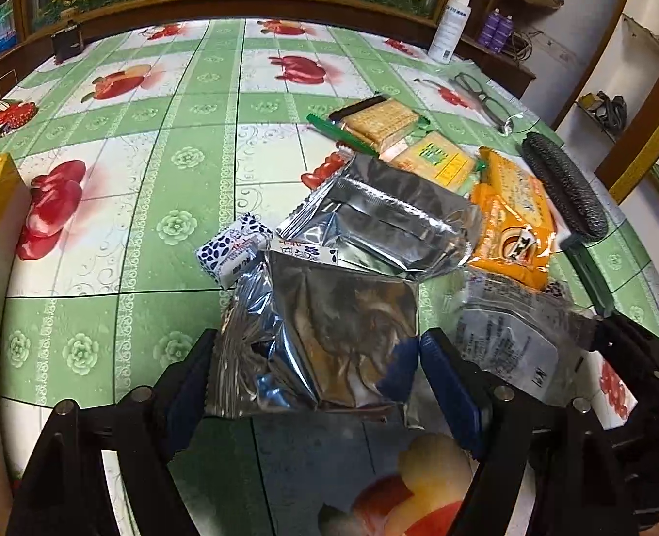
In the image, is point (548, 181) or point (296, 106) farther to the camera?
point (548, 181)

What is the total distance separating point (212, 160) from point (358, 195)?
3.94 inches

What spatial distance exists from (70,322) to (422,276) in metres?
0.178

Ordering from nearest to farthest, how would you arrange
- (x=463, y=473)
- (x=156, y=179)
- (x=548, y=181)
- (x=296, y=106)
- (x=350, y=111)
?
(x=463, y=473)
(x=156, y=179)
(x=350, y=111)
(x=296, y=106)
(x=548, y=181)

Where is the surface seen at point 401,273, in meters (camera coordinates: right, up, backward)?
(0.033, -0.003, -0.137)

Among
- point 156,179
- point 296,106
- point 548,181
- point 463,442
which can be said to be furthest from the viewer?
point 548,181

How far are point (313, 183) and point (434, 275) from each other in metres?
0.092

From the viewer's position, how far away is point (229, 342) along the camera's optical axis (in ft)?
0.323

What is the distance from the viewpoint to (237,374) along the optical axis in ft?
0.306

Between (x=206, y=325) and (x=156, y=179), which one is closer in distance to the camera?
(x=206, y=325)

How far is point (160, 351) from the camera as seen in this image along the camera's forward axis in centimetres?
11.2

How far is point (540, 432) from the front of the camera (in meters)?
0.057

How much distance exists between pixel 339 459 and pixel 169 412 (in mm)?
74

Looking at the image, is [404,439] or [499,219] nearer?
[404,439]

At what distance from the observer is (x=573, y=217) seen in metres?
0.230

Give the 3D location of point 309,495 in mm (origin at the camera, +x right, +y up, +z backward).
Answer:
(-7, -92, -95)

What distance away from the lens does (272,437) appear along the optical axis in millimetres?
106

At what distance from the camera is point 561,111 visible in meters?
0.825

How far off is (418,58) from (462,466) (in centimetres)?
55.6

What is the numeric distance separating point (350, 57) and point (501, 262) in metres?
0.333

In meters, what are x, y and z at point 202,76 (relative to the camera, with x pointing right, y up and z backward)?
(-0.127, 0.190, -0.235)

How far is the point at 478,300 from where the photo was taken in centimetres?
13.1

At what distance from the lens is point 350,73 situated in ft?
0.978
